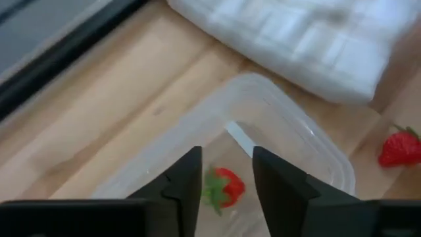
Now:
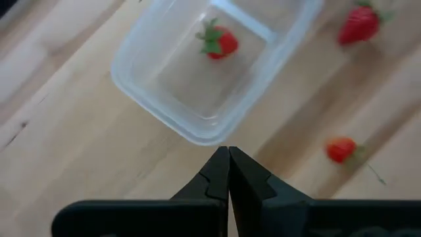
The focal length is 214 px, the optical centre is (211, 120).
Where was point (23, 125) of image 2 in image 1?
out of view
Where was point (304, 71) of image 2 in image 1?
hidden
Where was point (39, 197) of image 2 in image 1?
out of view
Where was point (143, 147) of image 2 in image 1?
out of view
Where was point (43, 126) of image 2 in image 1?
out of view
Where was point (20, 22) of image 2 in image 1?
[16, 136]
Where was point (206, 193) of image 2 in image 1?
on the gripper
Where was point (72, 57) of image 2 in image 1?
[71, 179]
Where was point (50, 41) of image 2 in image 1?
[48, 158]
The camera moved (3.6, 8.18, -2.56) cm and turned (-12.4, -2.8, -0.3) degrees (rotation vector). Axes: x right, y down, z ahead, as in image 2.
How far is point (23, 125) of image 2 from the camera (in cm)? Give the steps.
Match in image 1: out of view, so can't triangulate
Depth ≈ 24.1 cm
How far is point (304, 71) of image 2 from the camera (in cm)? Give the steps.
Match in image 1: hidden, so can't triangulate
Depth ≈ 22.7 cm
